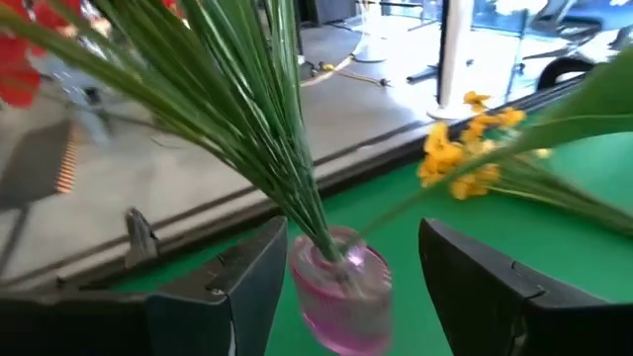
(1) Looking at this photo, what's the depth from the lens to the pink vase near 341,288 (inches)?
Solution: 6
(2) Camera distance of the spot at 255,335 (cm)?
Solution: 8
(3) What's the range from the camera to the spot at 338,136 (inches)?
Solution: 87
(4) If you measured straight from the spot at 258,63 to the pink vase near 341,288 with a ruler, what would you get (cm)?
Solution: 11
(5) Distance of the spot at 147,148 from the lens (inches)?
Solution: 97
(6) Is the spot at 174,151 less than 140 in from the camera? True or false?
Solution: true
